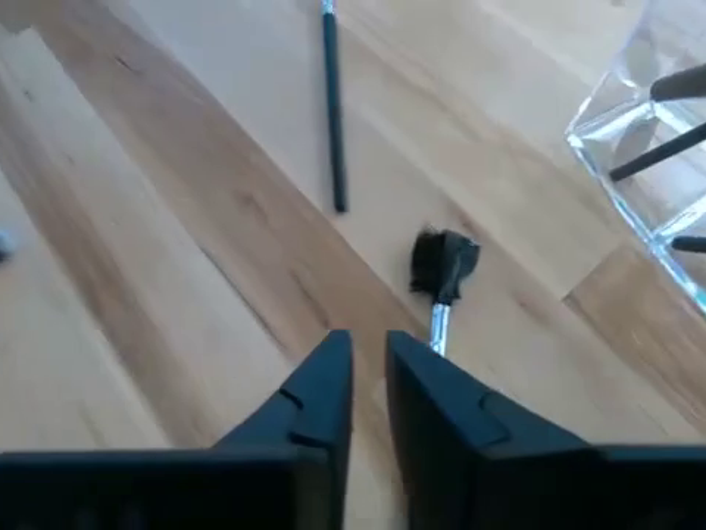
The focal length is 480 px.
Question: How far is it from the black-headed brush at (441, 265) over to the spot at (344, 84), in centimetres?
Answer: 9.6

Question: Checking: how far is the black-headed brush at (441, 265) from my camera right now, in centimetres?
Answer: 17.1

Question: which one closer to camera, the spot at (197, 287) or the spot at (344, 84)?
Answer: spot at (197, 287)

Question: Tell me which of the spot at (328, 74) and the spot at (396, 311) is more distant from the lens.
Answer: spot at (328, 74)

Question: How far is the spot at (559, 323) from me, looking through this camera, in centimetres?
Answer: 16.8

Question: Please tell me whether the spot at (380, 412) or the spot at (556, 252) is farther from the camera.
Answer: spot at (556, 252)

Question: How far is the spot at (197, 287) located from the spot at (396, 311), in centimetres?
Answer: 7.1

